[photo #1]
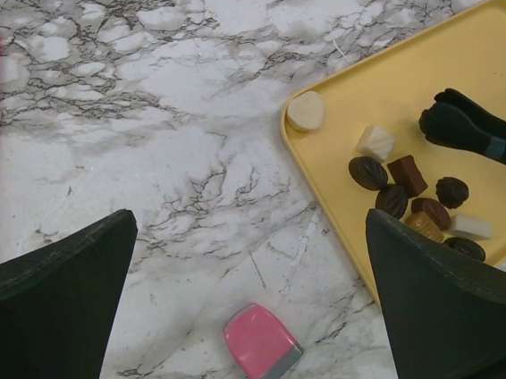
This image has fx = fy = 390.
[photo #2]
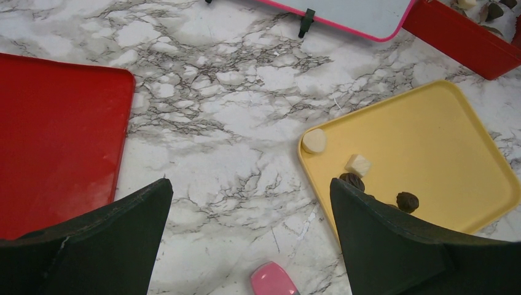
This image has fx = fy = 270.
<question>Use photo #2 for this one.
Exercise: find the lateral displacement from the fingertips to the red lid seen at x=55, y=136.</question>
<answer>left: 23.9 cm</answer>
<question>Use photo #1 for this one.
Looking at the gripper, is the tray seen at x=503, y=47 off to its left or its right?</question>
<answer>right</answer>
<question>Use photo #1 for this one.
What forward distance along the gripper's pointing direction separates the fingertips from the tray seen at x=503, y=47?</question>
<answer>~27.4 cm</answer>
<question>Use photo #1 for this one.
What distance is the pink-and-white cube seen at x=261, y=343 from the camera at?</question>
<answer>~28.0 cm</answer>
